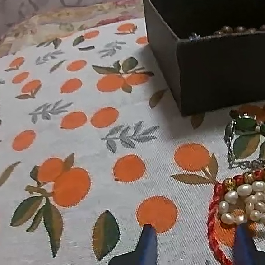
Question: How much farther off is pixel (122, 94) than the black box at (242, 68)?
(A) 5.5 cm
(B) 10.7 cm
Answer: (A)

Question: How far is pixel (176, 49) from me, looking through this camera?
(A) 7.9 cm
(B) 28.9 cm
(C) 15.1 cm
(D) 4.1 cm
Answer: (C)

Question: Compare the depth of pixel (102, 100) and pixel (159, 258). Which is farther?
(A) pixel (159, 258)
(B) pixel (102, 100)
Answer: (B)

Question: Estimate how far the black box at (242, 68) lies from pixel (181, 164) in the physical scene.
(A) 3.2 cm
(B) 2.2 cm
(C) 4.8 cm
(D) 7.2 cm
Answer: (D)

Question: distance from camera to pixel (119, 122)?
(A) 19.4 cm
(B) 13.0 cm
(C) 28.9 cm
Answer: (A)

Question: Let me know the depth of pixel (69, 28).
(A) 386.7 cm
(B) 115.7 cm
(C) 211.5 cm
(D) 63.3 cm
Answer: (B)

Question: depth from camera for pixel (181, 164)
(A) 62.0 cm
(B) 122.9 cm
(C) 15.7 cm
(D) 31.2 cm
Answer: (C)

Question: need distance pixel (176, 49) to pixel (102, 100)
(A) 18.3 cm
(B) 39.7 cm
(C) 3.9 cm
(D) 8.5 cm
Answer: (D)

